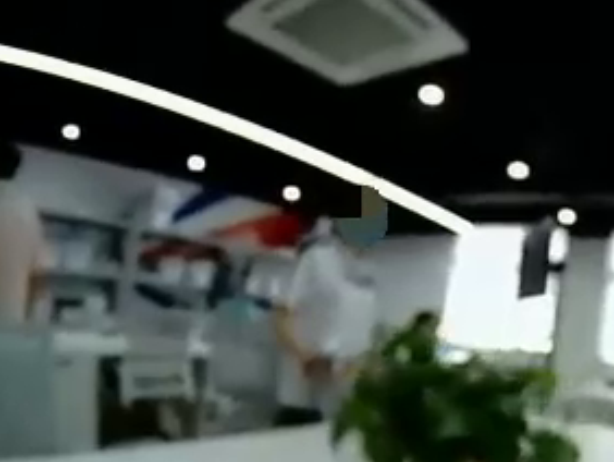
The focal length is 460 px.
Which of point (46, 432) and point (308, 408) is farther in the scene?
point (308, 408)

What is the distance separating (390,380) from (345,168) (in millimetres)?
4212

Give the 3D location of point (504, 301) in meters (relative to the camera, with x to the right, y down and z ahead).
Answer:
(2.459, 0.840, 5.393)

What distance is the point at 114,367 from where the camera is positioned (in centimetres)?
246.4

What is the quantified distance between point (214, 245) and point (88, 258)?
5.411ft

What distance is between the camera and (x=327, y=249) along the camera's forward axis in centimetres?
159.0

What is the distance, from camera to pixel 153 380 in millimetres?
2561

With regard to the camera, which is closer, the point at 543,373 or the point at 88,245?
the point at 543,373

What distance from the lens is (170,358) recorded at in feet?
8.76

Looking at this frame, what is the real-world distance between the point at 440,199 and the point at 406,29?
387.6 cm

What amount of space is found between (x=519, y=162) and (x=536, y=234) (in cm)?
236.6

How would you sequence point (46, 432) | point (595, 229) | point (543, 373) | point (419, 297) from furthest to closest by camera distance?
1. point (419, 297)
2. point (595, 229)
3. point (46, 432)
4. point (543, 373)

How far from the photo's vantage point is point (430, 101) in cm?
289.1

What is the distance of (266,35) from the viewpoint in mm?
2413

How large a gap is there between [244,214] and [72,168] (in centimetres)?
238.1

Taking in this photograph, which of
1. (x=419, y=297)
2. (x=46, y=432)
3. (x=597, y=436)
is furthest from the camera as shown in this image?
(x=419, y=297)

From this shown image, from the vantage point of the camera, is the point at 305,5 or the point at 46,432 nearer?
the point at 46,432

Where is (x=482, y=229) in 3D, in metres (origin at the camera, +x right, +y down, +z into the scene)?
(2.319, -0.065, 5.926)

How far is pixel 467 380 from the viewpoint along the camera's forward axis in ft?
2.00

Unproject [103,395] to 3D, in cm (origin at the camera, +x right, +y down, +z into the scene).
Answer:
(-121.8, 83.3, 238.0)

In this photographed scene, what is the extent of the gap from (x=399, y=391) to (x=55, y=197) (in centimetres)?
488.1

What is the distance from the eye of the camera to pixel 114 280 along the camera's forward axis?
4789 mm

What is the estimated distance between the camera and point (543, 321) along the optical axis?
4888mm
